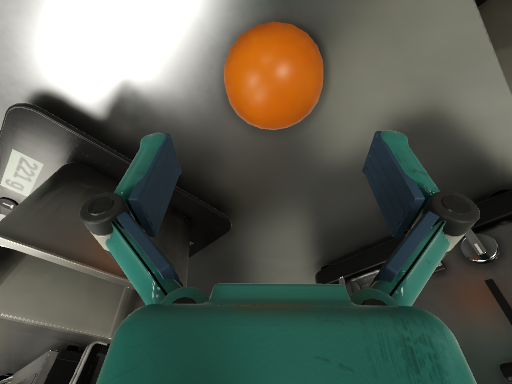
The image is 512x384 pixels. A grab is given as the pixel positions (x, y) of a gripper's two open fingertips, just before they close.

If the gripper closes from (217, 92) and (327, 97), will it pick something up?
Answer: Yes

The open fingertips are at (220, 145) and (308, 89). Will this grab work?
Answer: No

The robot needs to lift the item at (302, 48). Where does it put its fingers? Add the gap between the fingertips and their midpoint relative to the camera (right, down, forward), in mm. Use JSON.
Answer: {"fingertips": [[211, 83], [338, 69]], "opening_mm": 90, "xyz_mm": [12, -82, 188]}

